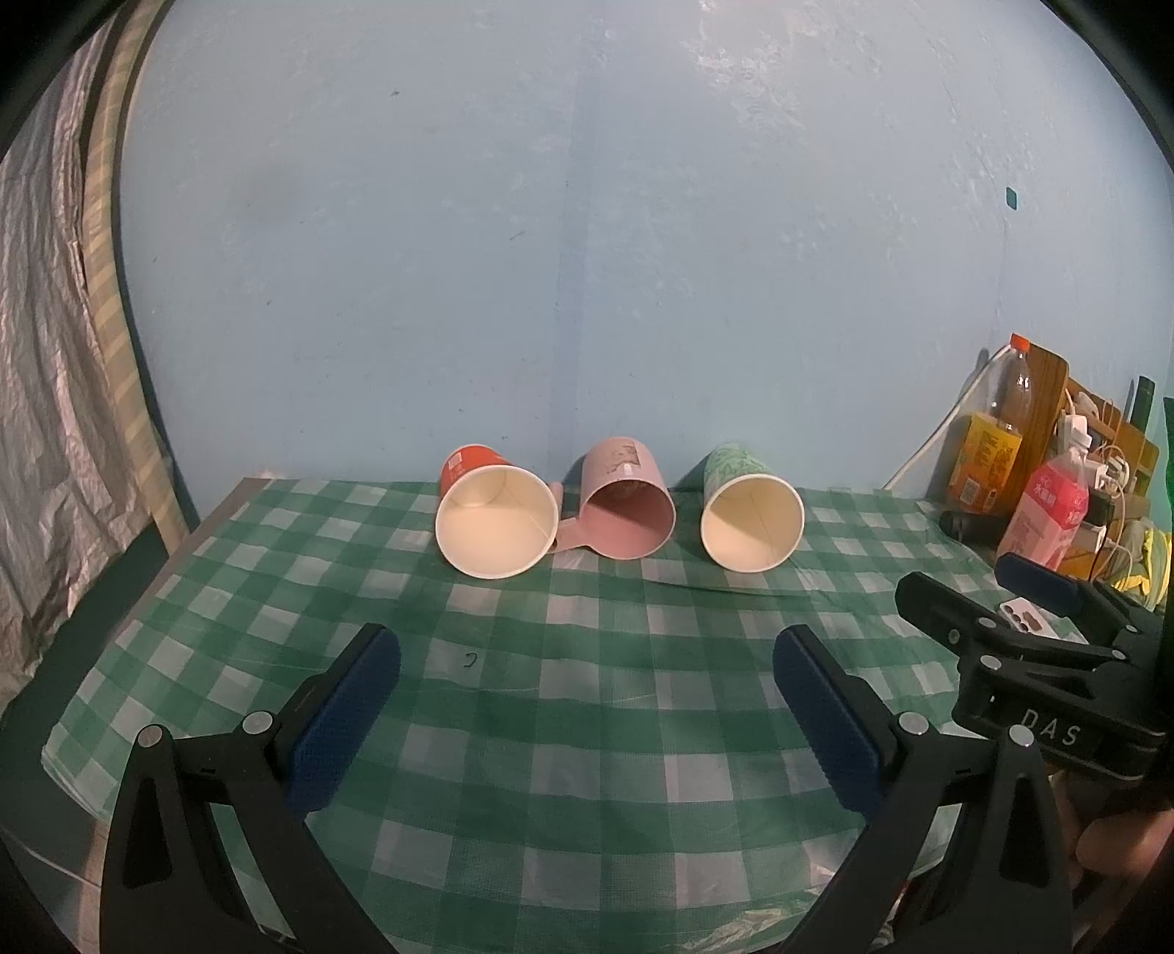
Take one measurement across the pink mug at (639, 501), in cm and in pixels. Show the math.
Physical size ≈ 7.6 cm
Endpoints: (579, 491), (674, 507)
Size in pixels = sqrt((674 - 579)^2 + (507 - 491)^2) = 96 px
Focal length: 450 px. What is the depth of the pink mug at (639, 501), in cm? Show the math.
Distance from the camera = focal length * physical size / size in pixels = 450 * 7.6 / 96 = 35.6 cm
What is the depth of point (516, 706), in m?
0.231
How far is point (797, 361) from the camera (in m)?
0.412
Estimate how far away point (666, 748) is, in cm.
21.5
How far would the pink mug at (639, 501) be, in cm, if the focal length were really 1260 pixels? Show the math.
Distance from the camera = focal length * physical size / size in pixels = 1260 * 7.6 / 96 = 99.8 cm
